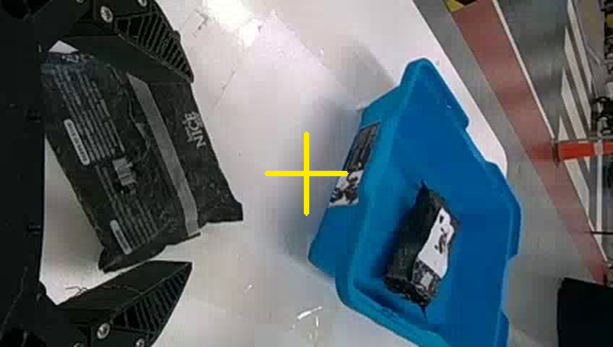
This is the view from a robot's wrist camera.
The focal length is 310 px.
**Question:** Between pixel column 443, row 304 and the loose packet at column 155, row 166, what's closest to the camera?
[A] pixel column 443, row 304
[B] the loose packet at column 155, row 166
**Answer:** [B] the loose packet at column 155, row 166

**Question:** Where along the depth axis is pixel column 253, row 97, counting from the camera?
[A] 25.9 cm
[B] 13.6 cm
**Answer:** [A] 25.9 cm

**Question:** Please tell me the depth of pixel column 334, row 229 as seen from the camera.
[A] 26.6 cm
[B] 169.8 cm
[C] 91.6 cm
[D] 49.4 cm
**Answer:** [A] 26.6 cm

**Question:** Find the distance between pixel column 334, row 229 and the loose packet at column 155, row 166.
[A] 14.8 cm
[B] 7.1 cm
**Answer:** [A] 14.8 cm

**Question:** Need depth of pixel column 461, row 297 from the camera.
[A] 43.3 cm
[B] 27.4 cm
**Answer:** [A] 43.3 cm

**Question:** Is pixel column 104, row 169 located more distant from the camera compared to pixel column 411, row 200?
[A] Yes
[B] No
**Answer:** [B] No

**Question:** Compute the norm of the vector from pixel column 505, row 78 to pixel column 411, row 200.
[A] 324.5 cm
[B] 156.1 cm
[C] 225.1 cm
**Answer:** [A] 324.5 cm

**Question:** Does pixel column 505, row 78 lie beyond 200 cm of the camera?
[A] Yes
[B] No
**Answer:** [A] Yes

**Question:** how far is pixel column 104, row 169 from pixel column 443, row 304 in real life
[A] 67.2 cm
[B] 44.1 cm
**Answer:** [B] 44.1 cm

